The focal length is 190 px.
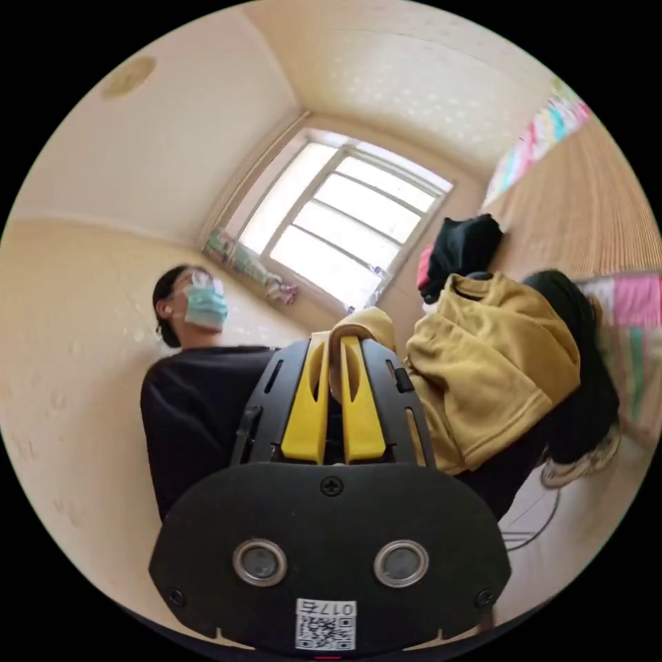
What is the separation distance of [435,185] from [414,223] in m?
0.489

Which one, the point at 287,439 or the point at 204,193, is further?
the point at 204,193

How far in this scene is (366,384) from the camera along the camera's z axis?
0.271 ft

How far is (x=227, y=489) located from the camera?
0.040m

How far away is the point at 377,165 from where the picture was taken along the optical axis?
5.176 feet

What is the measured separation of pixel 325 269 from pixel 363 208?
2.488 ft

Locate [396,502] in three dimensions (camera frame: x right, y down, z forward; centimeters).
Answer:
(1.7, 4.4, 3.9)

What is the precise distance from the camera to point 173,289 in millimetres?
425

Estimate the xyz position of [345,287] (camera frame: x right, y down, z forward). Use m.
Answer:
(0.141, -0.483, 1.848)

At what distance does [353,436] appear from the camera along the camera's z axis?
64mm

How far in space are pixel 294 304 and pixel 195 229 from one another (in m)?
1.503

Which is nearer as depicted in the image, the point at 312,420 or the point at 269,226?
the point at 312,420

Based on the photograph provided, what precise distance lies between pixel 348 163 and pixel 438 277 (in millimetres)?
1961

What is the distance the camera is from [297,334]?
149.1cm

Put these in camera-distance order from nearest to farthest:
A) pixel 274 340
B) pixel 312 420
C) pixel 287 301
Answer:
pixel 312 420
pixel 274 340
pixel 287 301

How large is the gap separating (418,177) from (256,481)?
2.357m

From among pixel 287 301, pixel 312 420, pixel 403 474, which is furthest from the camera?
pixel 287 301

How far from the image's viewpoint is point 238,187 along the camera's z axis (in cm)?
163.0

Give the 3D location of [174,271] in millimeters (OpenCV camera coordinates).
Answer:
(-462, -194, 438)

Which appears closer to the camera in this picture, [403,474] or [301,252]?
[403,474]

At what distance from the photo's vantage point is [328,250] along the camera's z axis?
1.840 metres

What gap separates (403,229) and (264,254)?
1490 mm

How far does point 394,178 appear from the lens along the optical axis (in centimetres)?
157.7
